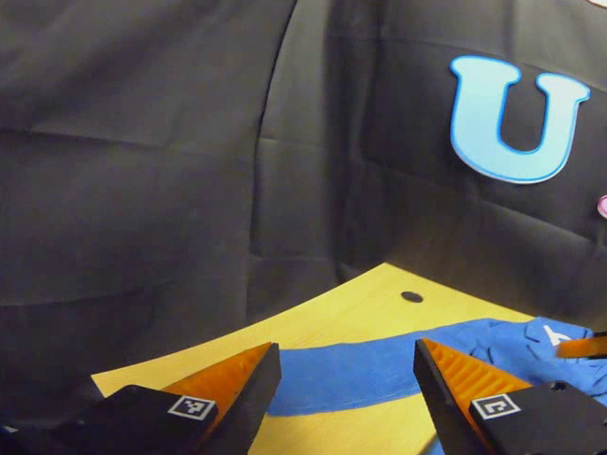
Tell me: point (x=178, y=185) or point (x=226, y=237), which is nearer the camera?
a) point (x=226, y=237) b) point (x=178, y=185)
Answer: b
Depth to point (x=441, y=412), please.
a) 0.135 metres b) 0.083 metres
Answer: b
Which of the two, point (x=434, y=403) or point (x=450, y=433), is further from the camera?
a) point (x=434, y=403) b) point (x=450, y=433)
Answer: a
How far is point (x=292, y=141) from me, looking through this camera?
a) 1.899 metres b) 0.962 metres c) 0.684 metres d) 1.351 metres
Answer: c
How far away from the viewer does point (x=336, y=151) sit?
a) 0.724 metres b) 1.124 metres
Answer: a
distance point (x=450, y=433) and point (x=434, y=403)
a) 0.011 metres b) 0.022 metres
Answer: b
